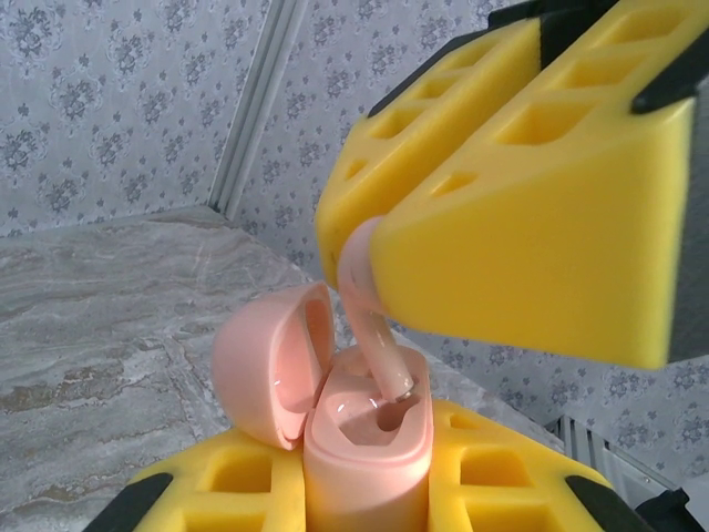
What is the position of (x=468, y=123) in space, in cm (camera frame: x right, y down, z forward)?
(2.0, -2.7, 8.2)

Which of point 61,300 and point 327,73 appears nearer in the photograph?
point 61,300

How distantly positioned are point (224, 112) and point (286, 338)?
0.77 metres

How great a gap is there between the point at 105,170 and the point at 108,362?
31.6 centimetres

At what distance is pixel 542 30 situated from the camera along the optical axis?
88 millimetres

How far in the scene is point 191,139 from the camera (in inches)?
28.36

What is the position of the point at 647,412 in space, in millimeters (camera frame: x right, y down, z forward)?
(443, 225, 663)

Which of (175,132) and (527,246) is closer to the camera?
(527,246)

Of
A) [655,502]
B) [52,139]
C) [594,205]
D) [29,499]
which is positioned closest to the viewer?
[594,205]

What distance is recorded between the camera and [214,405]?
432 mm

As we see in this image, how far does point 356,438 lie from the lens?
0.240 ft

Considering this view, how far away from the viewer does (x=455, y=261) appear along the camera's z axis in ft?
0.18

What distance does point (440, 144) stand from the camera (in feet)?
0.26

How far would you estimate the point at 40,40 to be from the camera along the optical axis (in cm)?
45.5

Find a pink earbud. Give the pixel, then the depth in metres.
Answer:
[371,321], 0.072 metres

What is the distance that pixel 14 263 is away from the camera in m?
0.48

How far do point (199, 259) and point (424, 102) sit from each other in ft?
2.01

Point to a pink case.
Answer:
(366, 459)

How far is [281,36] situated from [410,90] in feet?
2.45
